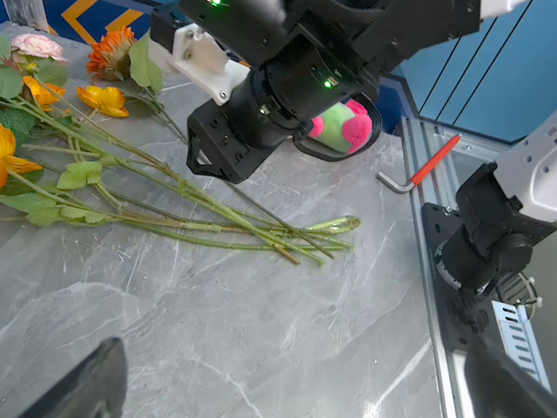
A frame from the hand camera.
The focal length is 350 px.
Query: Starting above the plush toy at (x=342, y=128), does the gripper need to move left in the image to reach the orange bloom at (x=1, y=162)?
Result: yes
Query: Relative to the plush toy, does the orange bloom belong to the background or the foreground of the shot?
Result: the foreground
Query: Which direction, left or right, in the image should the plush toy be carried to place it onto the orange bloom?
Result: left
